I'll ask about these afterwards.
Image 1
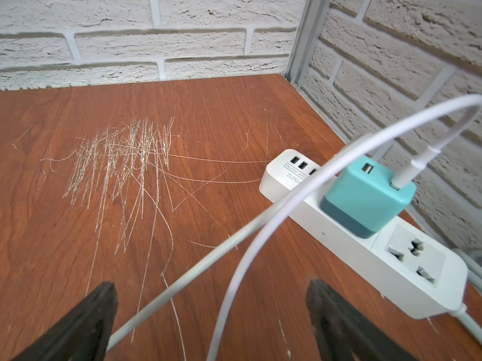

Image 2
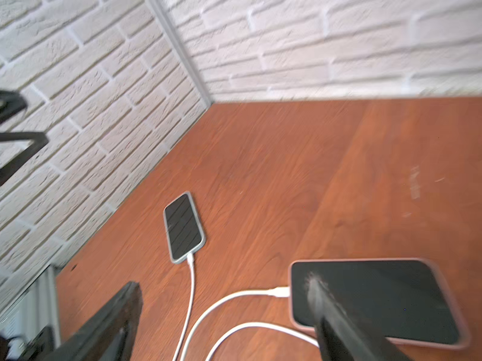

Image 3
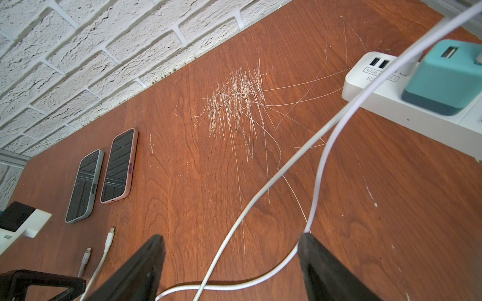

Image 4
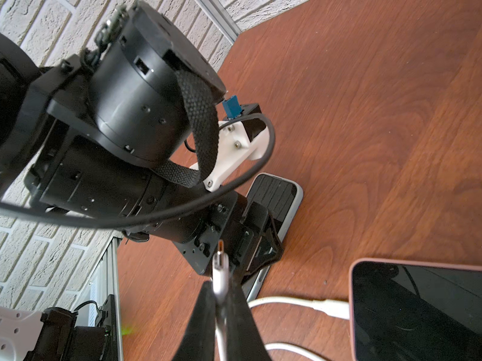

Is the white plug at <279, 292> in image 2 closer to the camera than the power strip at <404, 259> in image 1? no
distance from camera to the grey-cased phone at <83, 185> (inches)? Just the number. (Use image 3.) 15.6
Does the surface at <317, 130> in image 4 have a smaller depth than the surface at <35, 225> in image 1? no
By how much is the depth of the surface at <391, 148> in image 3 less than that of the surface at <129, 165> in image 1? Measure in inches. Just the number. 1.8
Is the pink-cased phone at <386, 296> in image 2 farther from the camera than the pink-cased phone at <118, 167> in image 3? no
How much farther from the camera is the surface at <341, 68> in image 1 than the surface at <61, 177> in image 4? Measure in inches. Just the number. 10.4
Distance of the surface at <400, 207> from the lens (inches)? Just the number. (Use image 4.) 6.9
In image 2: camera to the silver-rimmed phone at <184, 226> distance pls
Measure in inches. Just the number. 16.6
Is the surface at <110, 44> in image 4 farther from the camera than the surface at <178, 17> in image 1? no
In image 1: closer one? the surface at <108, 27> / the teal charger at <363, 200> teal charger at <363, 200>
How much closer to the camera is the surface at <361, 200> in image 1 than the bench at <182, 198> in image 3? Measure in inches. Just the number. 4.4
